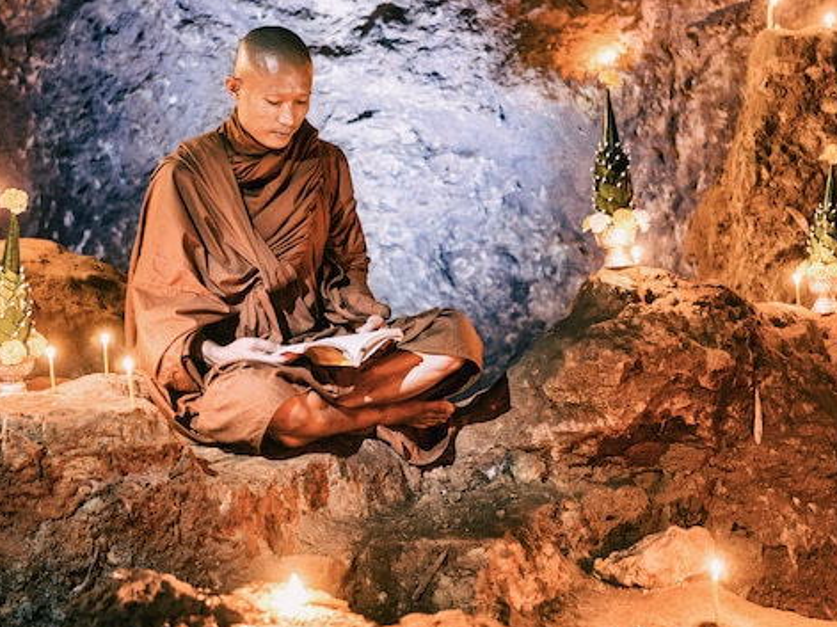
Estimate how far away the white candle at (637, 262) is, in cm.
590.6
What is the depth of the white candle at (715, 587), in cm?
446.9
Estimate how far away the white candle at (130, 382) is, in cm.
509.0
